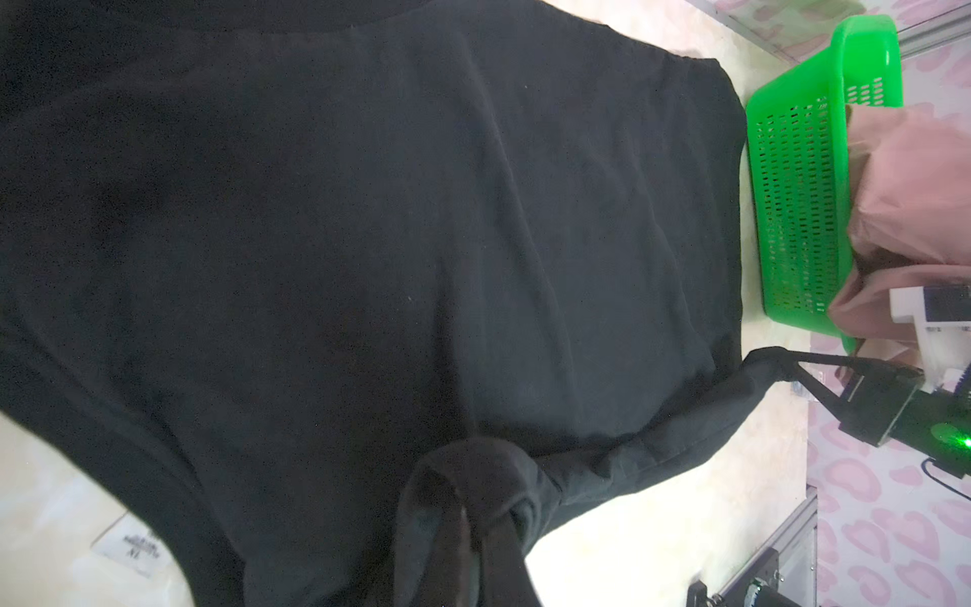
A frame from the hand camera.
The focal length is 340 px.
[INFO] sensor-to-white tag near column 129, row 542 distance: 16.0 cm
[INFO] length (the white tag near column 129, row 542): 3.0 cm
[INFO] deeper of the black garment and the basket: The basket
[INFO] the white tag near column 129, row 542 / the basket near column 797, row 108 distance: 66.2 cm
